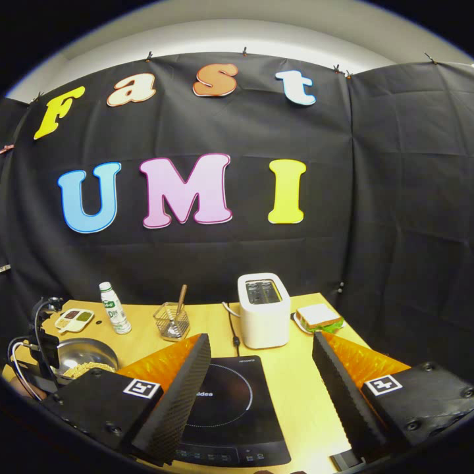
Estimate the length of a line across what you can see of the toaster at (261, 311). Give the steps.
Physical size ≈ 12.5 cm
Edges: (240, 311), (291, 311)
Size in the image = 291 − 240 = 51 px
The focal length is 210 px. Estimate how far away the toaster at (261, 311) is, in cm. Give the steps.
Distance from the camera = focal length × physical size / size in the image = 210 × 12.5 / 51 = 51.5 cm
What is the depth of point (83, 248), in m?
0.72
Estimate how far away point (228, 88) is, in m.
0.75
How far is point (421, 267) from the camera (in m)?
0.71
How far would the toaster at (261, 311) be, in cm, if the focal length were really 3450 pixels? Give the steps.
Distance from the camera = focal length × physical size / size in the image = 3450 × 12.5 / 51 = 845.6 cm
